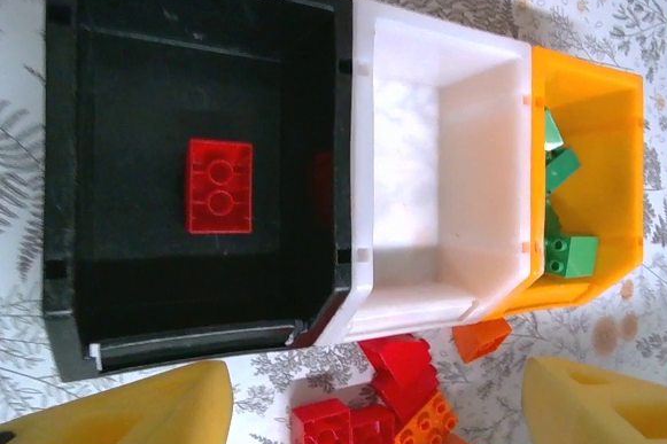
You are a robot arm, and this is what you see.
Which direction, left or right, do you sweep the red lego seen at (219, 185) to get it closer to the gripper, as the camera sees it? Right.
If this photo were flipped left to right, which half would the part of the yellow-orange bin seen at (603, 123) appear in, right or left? Left.
